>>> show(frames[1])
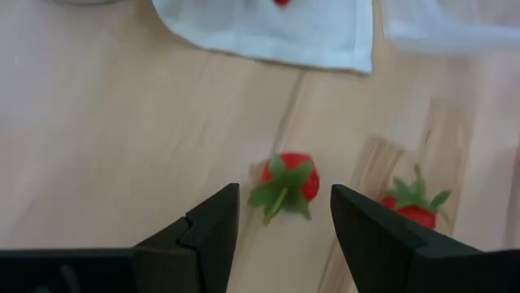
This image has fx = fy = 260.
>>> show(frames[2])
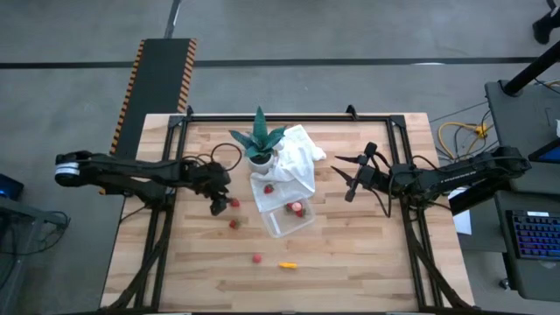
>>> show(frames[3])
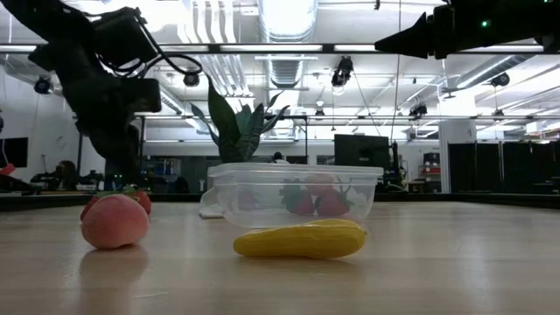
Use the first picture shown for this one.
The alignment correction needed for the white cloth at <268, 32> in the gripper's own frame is 1 cm left and 7 cm up.
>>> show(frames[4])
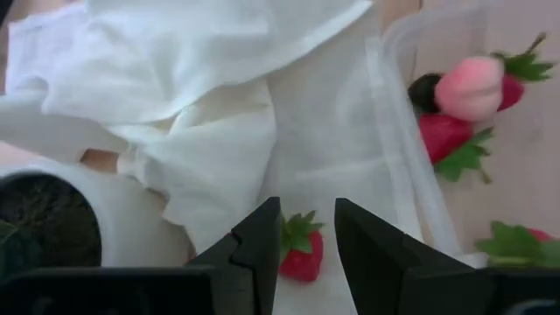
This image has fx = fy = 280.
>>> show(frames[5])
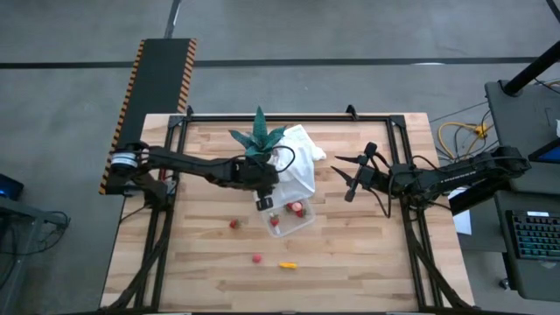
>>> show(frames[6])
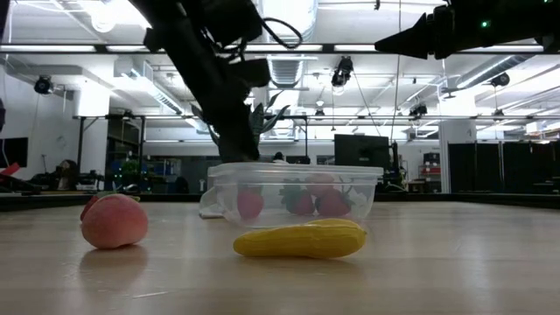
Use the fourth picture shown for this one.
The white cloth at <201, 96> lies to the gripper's left.
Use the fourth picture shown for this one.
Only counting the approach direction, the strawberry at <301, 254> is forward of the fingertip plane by 3 cm.
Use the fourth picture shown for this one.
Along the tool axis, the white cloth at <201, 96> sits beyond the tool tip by 6 cm.
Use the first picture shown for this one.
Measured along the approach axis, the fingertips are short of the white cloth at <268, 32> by 9 cm.
